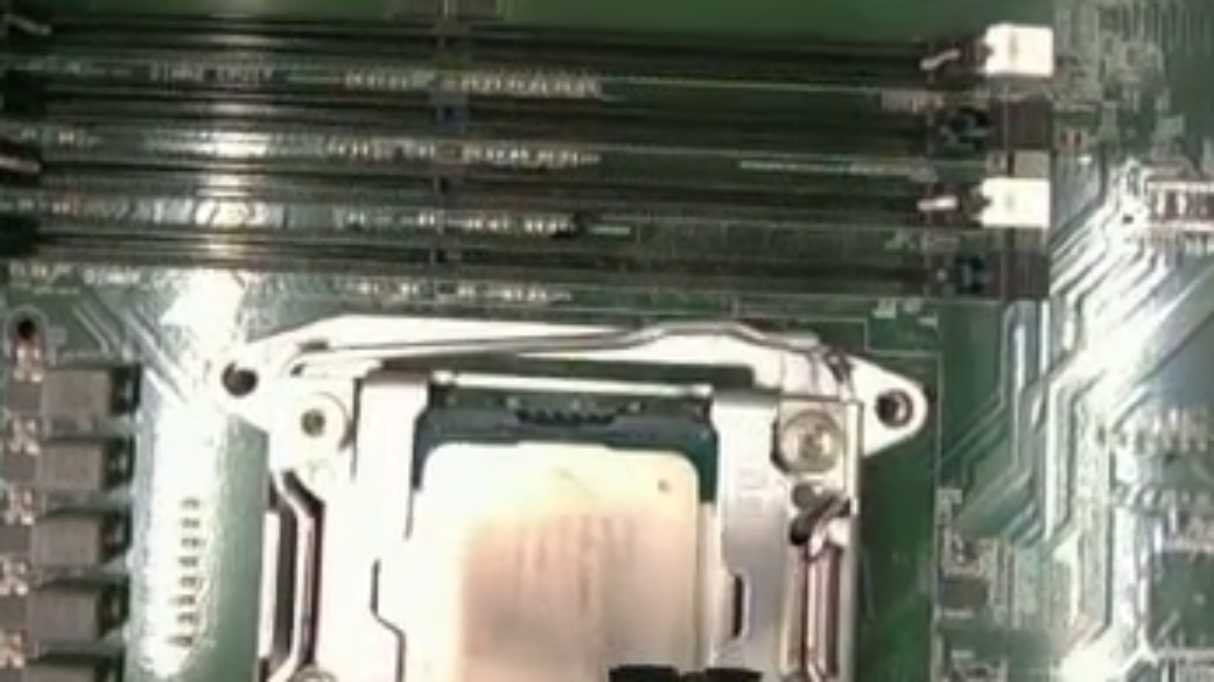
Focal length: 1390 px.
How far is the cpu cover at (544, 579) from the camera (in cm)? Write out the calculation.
Actual size ≈ 8.2 cm
Endpoints: (259, 572), (850, 587)
Size in pixels = √((850 − 259)² + (587 − 572)²) = 591 px
Depth = focal length × actual size / size in pixels = 1390 × 8.2 / 591 = 19.3 cm
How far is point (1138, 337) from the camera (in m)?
0.201
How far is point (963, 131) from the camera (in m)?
0.192
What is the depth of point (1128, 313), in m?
0.202
